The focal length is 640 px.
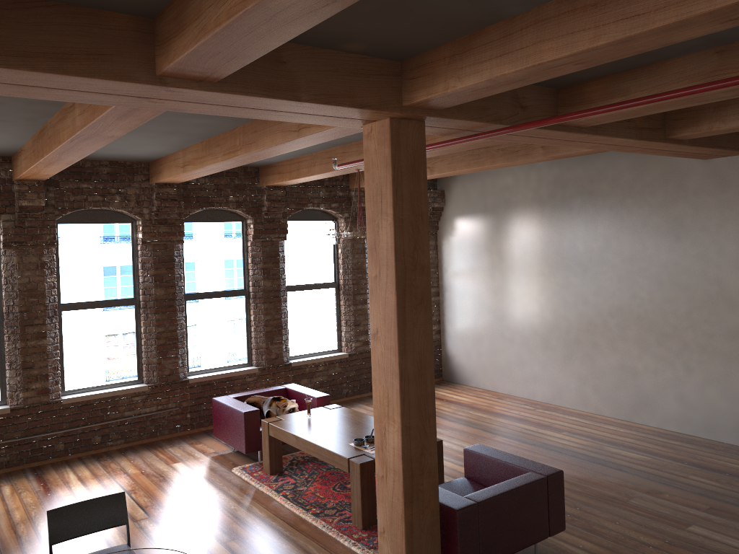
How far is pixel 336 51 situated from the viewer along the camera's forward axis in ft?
11.7

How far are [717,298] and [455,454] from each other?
10.9 feet

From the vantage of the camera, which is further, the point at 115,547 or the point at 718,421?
the point at 718,421

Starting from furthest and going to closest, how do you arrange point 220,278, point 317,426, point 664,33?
point 220,278, point 317,426, point 664,33

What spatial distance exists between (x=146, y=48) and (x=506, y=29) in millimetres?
1718

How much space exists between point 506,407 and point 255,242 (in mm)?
4088

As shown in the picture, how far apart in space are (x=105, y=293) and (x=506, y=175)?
18.5ft

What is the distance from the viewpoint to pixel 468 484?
508 cm

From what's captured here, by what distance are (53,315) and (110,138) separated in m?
3.54

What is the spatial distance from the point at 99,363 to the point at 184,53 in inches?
233

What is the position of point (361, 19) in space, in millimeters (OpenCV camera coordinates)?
(-37, -1097, 3080)

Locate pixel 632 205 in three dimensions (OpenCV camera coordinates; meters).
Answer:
(3.17, -0.50, 7.71)

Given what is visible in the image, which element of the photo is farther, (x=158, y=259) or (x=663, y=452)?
(x=158, y=259)

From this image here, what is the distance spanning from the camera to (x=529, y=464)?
190 inches

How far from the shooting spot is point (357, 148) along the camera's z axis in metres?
6.75

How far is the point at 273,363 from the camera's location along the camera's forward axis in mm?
8752

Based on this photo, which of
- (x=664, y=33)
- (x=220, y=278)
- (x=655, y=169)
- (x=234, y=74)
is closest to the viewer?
(x=664, y=33)

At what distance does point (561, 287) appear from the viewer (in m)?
8.59

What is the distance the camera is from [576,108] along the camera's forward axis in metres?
4.55

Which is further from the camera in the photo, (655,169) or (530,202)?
(530,202)

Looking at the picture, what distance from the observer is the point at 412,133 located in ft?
13.2

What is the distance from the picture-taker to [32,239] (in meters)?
7.00

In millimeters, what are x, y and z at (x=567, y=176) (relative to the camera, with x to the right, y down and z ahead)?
(2617, -940, 8445)
